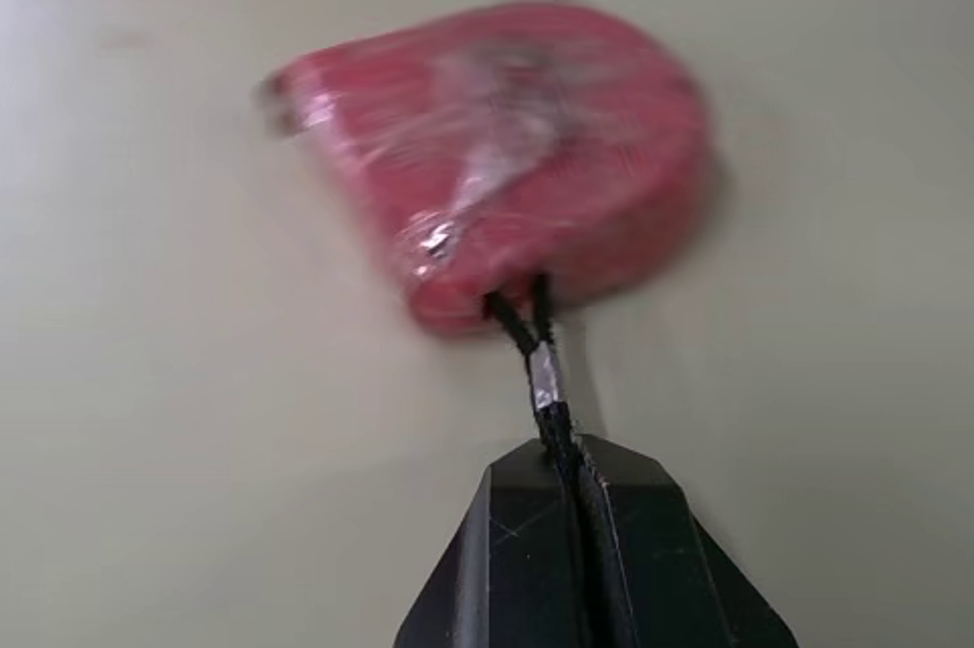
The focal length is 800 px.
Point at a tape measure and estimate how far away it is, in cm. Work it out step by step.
Location: (508, 162)
Edges: (347, 206), (704, 101)
Size in pixels = √((704 - 347)² + (206 - 101)²) = 372 px
True size ≈ 5.7 cm
Distance from the camera = focal length × true size / size in pixels = 800 × 5.7 / 372 = 12.3 cm
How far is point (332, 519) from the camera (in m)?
0.10
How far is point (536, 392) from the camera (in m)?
0.10
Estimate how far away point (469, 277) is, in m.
0.10
